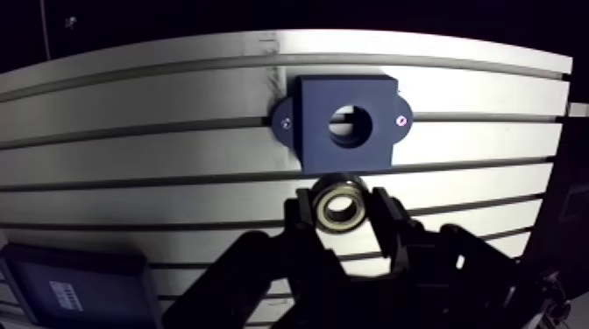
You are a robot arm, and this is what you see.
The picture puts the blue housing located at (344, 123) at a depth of 28 centimeters.
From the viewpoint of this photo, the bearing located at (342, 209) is 19 centimeters away.
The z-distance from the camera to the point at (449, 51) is 25 centimeters.
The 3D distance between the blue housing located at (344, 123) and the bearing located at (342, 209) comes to 11 centimeters.
